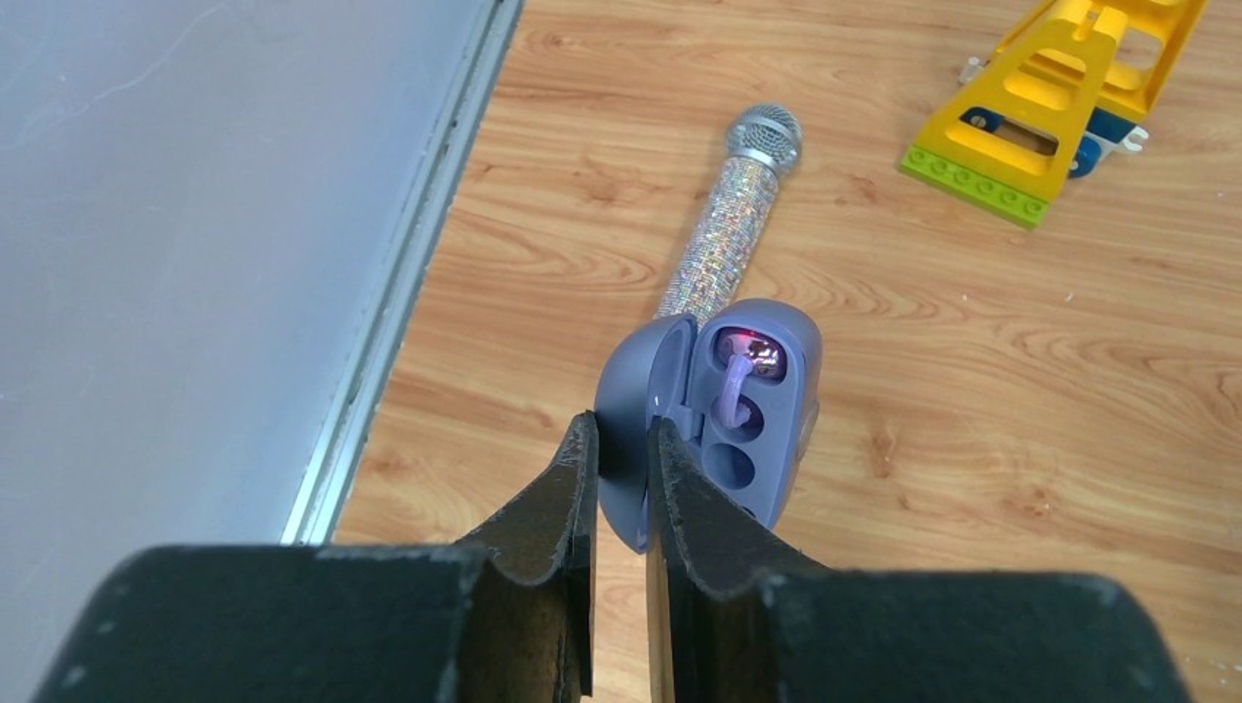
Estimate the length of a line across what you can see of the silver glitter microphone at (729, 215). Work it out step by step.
True size: about 4.0 cm
Opposite edges: (704, 206), (762, 228)
Size in the image = sqrt((762 - 704)^2 + (228 - 206)^2) = 62 px
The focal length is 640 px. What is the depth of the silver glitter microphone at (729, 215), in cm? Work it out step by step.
Depth = focal length * true size / size in the image = 640 * 4.0 / 62 = 41.3 cm
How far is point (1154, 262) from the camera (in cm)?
40.2
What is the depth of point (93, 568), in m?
0.32
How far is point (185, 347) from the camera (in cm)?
34.3
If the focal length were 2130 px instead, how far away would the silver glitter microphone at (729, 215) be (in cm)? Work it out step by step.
Depth = focal length * true size / size in the image = 2130 * 4.0 / 62 = 137.4 cm
